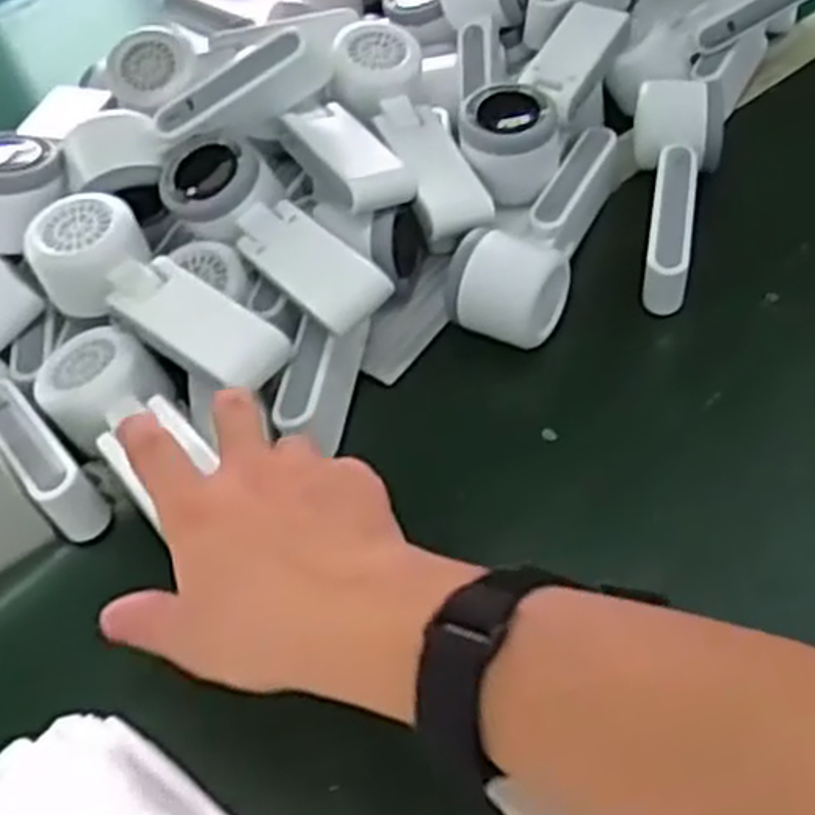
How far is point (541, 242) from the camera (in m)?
0.587
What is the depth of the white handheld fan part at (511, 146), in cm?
61.3
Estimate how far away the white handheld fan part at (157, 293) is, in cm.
54.1
